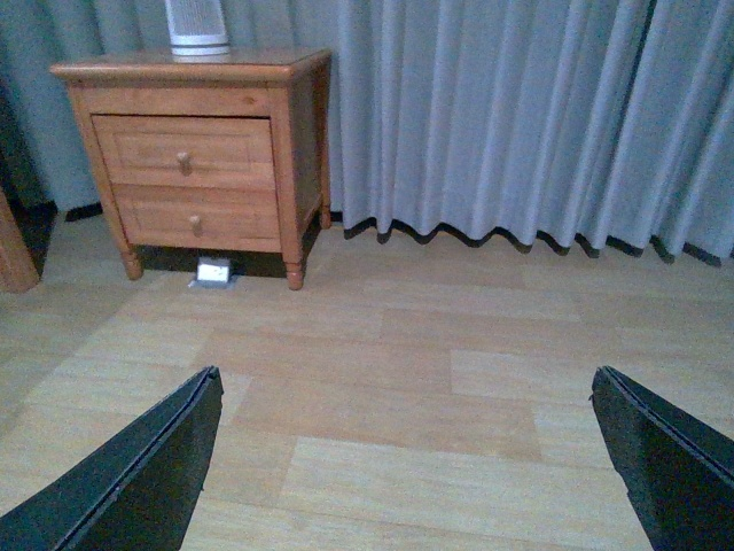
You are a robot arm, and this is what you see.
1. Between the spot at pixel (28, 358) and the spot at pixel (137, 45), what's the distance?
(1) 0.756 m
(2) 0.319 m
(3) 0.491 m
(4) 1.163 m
(1)
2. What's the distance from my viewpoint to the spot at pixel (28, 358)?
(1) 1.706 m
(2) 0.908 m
(2)
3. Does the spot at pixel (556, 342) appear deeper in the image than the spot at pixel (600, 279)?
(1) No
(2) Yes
(1)
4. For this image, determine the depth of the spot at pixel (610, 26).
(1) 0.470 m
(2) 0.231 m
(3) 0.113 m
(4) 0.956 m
(4)
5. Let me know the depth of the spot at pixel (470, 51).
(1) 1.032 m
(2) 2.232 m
(1)
